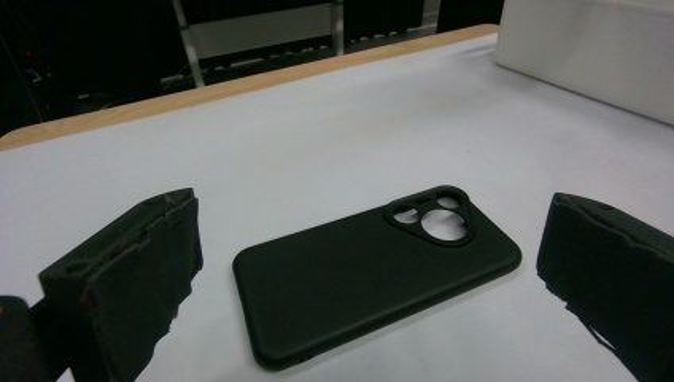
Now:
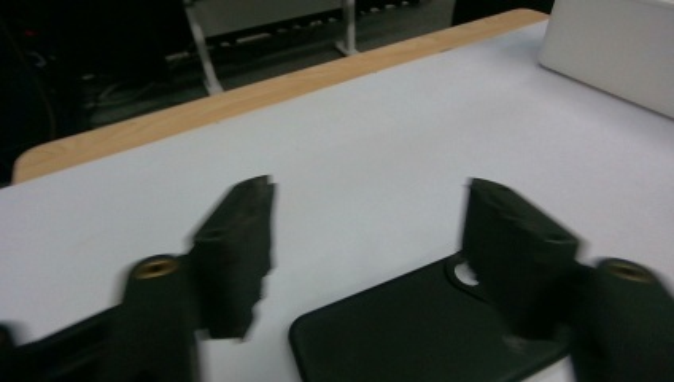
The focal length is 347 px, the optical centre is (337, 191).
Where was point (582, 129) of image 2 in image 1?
[527, 112]
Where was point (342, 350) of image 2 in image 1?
[280, 274]
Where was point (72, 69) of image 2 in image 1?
[68, 87]
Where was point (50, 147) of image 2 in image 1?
[31, 129]
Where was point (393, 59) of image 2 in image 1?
[364, 62]
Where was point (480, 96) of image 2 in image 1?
[438, 87]
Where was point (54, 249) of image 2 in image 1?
[23, 203]
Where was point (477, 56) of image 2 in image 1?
[440, 57]
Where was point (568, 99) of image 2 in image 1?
[517, 89]
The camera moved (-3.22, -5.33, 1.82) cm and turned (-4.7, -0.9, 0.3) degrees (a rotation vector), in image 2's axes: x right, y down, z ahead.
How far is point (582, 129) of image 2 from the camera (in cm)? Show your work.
Same point in image 1: (527, 112)
Lens distortion: small
Without the rotation = (527, 112) rotated by (4.7, 0.9, -0.3) degrees = (538, 80)
Disparity in y = 80 − 129 = -49 px
Pixels from centre = 80 − 191 = -111 px
Depth = (focal length × move down − pixels from centre × move ahead) ÷ disparity = (347 × (-5.33) − (-111) × 1.82) ÷ (-49) = (-1849.51 − (-202.02)) ÷ (-49) = -1647.49 ÷ (-49) = 33.6 cm
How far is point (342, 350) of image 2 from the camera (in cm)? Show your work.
Same point in image 1: (280, 274)
Lens distortion: small
Without the rotation = (280, 274) rotated by (4.7, 0.9, -0.3) degrees = (287, 245)
Disparity in y = 245 − 350 = -105 px
Pixels from centre = 245 − 191 = 54 px
Depth = (focal length × move down − pixels from centre × move ahead) ÷ disparity = (347 × (-5.33) − 54 × 1.82) ÷ (-105) = (-1849.51 − 98.28) ÷ (-105) = -1947.79 ÷ (-105) = 18.6 cm
